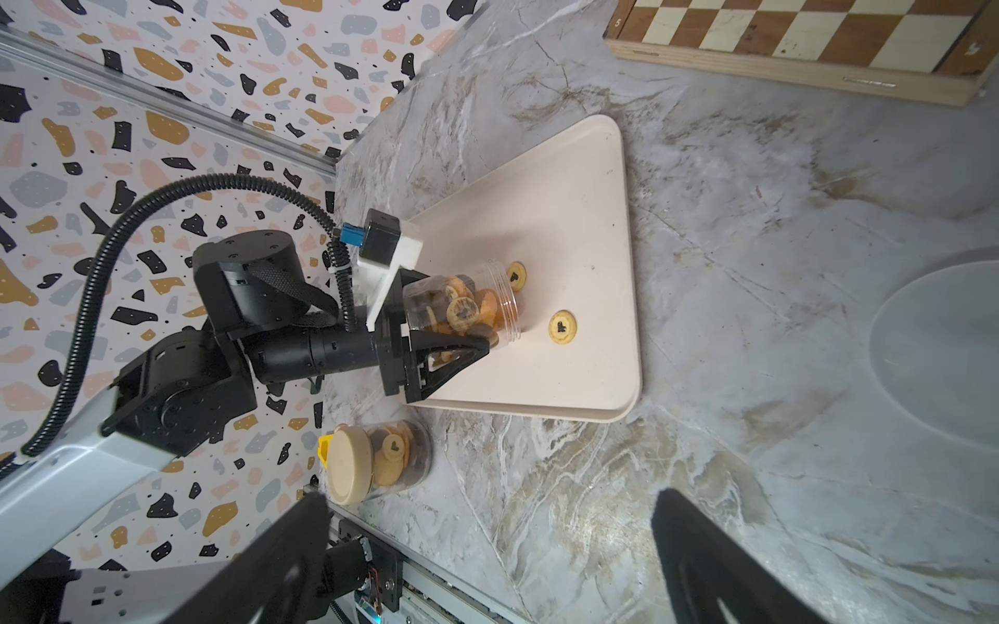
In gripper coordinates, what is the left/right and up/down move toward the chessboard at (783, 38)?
right by 18.2cm, up by 13.3cm
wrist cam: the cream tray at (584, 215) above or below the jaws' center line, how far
up by 1.3cm
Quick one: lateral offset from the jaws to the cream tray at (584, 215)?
right by 8.7cm
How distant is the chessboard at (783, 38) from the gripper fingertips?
30.7cm
